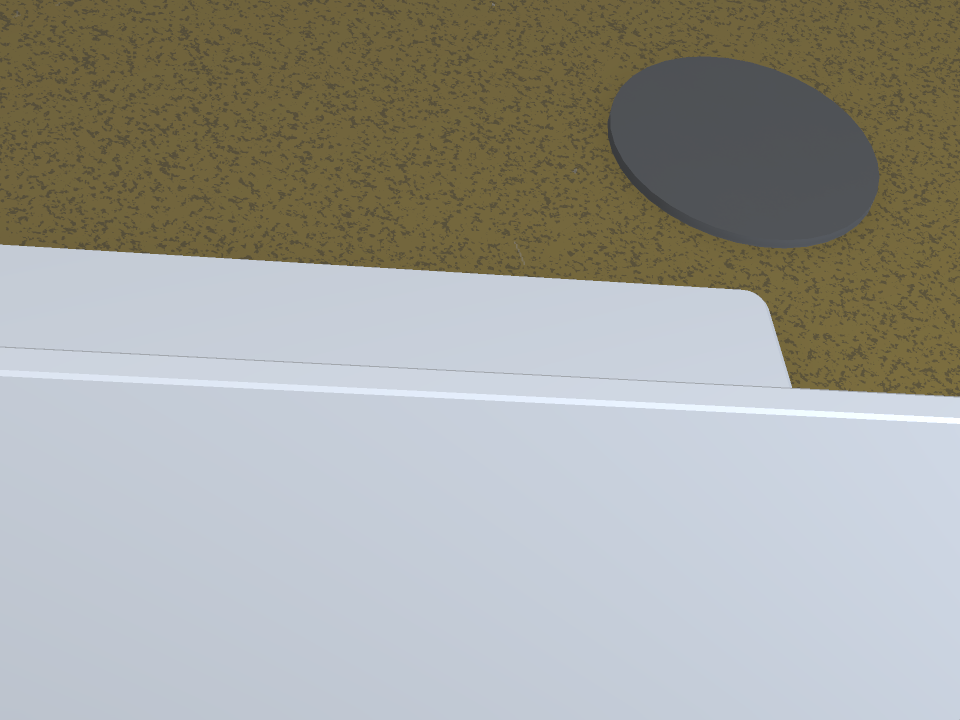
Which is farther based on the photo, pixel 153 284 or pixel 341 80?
pixel 341 80

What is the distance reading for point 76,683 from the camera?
2.439ft

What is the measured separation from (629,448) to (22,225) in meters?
0.337

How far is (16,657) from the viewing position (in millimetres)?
729

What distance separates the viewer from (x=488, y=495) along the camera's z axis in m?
0.687

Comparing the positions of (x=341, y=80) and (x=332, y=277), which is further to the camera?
(x=341, y=80)

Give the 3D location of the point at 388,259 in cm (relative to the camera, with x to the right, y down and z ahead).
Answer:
(-3.1, -3.4, 97.5)

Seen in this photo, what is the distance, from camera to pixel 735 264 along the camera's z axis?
39.86 inches

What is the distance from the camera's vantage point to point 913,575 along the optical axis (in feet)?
2.430

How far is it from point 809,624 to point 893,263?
0.987 ft

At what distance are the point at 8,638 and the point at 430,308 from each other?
0.856ft

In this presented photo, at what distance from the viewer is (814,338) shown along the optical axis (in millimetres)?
993

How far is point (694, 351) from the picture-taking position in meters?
0.957

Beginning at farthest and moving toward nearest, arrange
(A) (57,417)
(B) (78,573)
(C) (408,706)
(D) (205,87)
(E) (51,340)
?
(D) (205,87), (E) (51,340), (C) (408,706), (B) (78,573), (A) (57,417)

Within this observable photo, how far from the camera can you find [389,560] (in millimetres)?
708

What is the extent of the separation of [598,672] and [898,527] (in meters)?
0.097

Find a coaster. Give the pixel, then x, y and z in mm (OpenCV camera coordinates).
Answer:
(743,152), at (97, -77, 1053)

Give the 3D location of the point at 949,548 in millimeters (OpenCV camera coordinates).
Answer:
(120, 48, 731)
